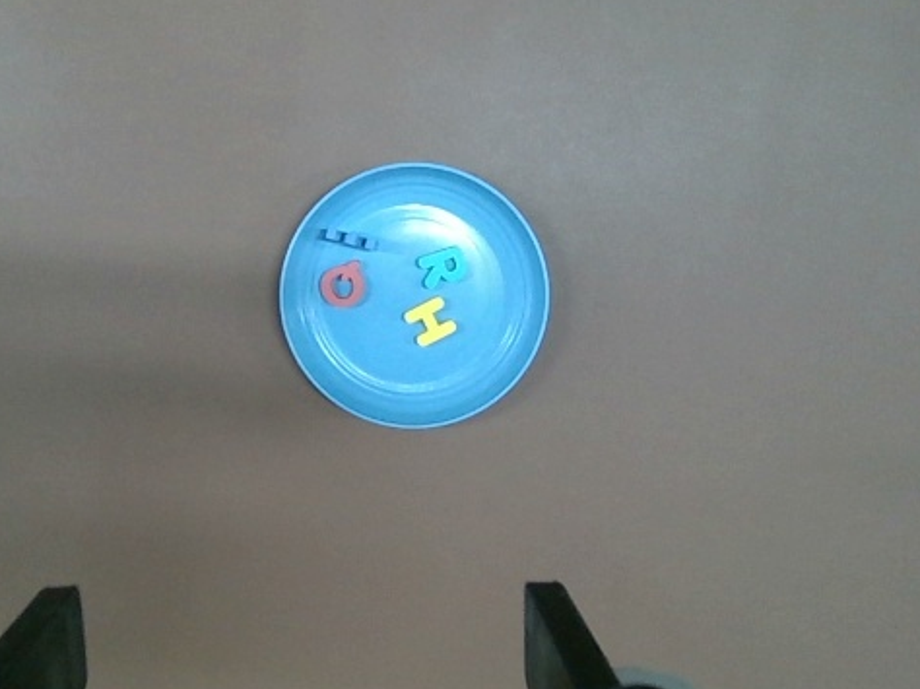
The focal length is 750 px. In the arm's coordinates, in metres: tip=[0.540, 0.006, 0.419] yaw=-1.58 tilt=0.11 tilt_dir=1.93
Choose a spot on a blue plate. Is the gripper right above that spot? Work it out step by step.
Blue plate: pixel (414, 290)
Going straight down, the gripper lands at: (391, 315)
Gap right in the image ≈ 0.018 m
Gap up in the image ≈ 0.019 m
Image right, in the arm's axes = (cos(yaw), sin(yaw)) = (cos(-1.58), sin(-1.58)) = (-0.009, -1.000)
Image up, in the arm's axes = (-sin(yaw), cos(yaw)) = (1.000, -0.009)
Move = gap right · image right + gap up · image up = 0.018 · (-0.009, -1.000) + 0.019 · (1.000, -0.009) = (0.019, -0.018) m
New position = tip + move = (0.540, 0.006) + (0.019, -0.018) = (0.559, -0.012) m
Length of the move = √(0.019² + (-0.018)²) = 0.026 m
Lined up (within 0.02 m)? 0.026 ≥ 0.02, so no
